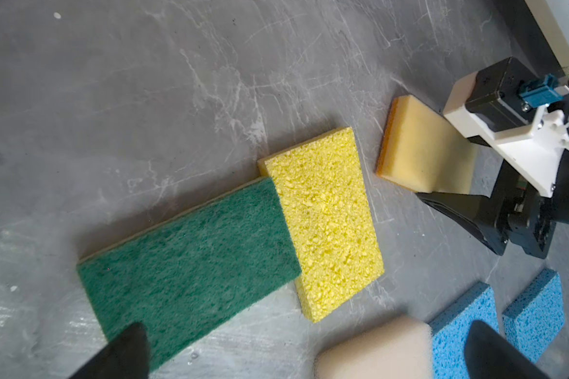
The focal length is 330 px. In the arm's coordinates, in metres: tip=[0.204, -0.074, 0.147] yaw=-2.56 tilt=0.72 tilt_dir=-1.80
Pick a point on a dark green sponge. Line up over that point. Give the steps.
Dark green sponge: at (186, 261)
Spot straight below the gripper: (205, 249)
Offset right in the image ≈ -0.011 m
Offset up in the image ≈ -0.005 m
Image right, in the arm's axes = (cos(yaw), sin(yaw)) = (cos(-2.56), sin(-2.56)) = (-0.836, -0.549)
Image up, in the arm's axes = (-sin(yaw), cos(yaw)) = (0.549, -0.836)
Move = offset right · image right + offset up · image up = -0.011 · (-0.836, -0.549) + (-0.005) · (0.549, -0.836) = (0.006, 0.010) m
New position = tip + move = (0.204, -0.074) + (0.006, 0.010) = (0.210, -0.064) m
Length of the move = √(0.006² + 0.010²) = 0.012 m
Lined up before moving (within 0.02 m)? 0.012 < 0.02, so yes
